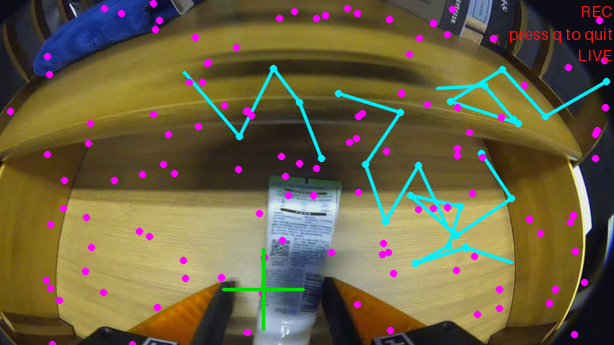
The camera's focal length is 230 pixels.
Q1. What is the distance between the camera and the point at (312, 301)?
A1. 13.4 centimeters

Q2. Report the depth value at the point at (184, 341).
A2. 6.2 centimeters

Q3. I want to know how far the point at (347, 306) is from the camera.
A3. 10.5 centimeters

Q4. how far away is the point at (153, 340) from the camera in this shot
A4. 5.3 centimeters

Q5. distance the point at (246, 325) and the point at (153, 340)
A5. 9.5 centimeters

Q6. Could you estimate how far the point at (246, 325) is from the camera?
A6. 13.1 centimeters

